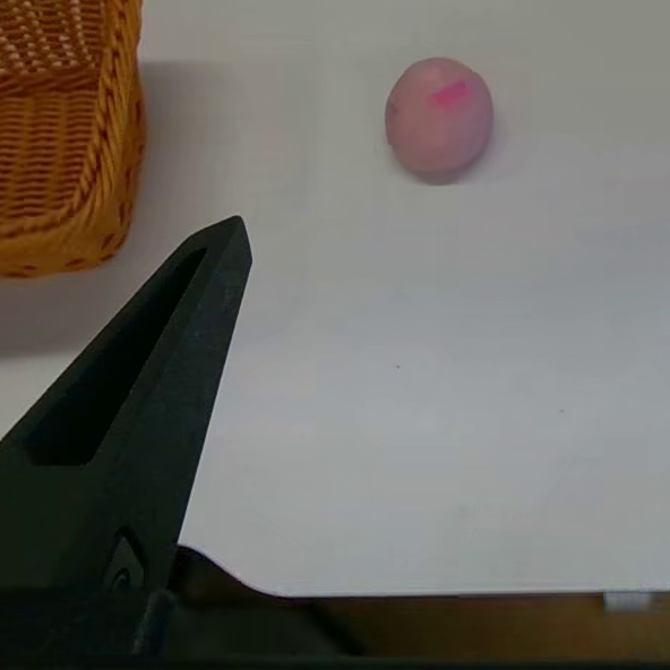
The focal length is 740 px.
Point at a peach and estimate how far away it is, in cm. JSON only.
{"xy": [438, 119], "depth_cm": 43.8}
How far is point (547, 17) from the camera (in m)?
0.535
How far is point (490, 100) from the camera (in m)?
0.463
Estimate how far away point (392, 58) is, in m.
0.511
